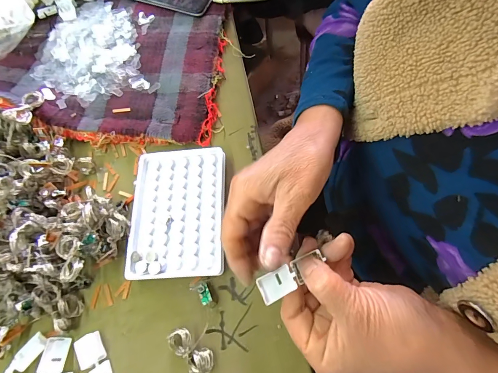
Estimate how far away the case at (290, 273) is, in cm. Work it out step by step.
Opposite edges: (260, 293), (325, 259)
Real span ≈ 5.7 cm
Span in the image = √((325 - 260)² + (293 - 259)²) = 73 px
Focal length ≈ 310 px
Depth = focal length · real span / span in the image = 310 · 5.7 / 73 = 24.2 cm
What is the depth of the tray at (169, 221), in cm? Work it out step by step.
Opposite edges: (177, 150), (177, 278)
Real span ≈ 13.4 cm
Span in the image = 278 - 150 = 128 px
Depth = focal length · real span / span in the image = 310 · 13.4 / 128 = 32.5 cm
